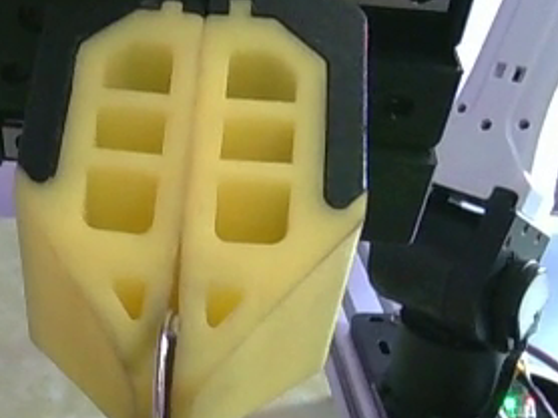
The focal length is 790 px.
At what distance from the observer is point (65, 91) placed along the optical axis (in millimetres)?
117

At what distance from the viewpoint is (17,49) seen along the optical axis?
0.504 feet

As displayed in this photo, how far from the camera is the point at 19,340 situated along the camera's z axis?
53.2 cm

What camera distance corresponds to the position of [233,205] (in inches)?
4.49

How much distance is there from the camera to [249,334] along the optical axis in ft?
0.336

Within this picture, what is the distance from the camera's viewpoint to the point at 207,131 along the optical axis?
0.380 feet

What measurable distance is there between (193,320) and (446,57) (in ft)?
0.297

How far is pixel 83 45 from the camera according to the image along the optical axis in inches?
4.79

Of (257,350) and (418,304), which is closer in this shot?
(257,350)

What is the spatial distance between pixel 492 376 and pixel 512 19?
0.193m

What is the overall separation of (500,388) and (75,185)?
0.400 m

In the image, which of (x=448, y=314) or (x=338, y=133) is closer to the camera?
(x=338, y=133)

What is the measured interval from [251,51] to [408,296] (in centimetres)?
33.2

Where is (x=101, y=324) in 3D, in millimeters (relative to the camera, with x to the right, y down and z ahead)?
(-23, 15, 101)

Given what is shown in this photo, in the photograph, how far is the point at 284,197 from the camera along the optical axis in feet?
0.374

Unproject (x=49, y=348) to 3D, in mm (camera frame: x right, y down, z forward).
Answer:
(-35, 21, 116)

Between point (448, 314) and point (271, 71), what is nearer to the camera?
point (271, 71)

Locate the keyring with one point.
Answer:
[157, 376]
